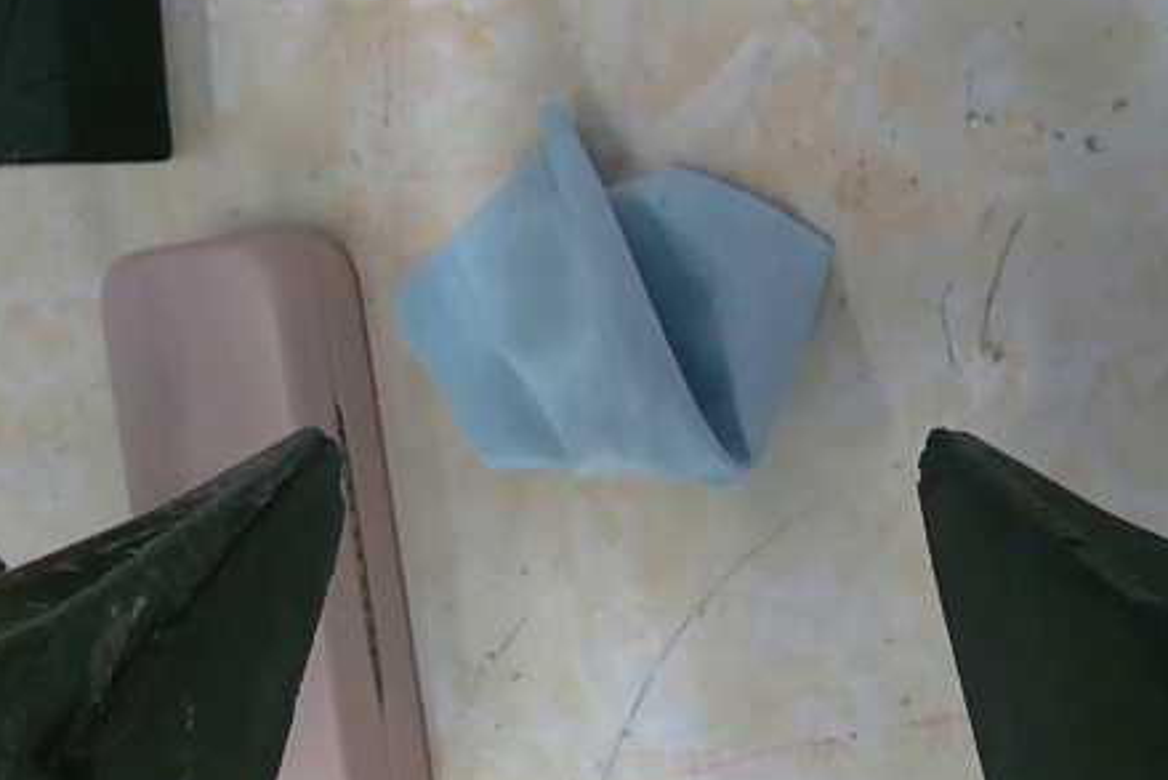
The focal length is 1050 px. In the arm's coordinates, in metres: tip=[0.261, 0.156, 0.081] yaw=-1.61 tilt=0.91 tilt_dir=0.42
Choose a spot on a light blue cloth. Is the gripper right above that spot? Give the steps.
Light blue cloth: at (655, 384)
Going straight down, the gripper lands at: (776, 398)
Offset right in the picture ≈ -0.021 m
Offset up in the picture ≈ 0.002 m
Picture right, in the arm's axes = (cos(yaw), sin(yaw)) = (cos(-1.61), sin(-1.61)) = (-0.039, -0.999)
Picture up, in the arm's axes = (-sin(yaw), cos(yaw)) = (0.999, -0.039)
Move = offset right × picture right + offset up × picture up = -0.021 × (-0.039, -0.999) + 0.002 × (0.999, -0.039) = (0.003, 0.021) m
New position = tip + move = (0.261, 0.156) + (0.003, 0.021) = (0.264, 0.177) m
Distance to move = √(0.003² + 0.021²) = 0.021 m
Lined up (within 0.02 m)? 0.021 ≥ 0.02, so no
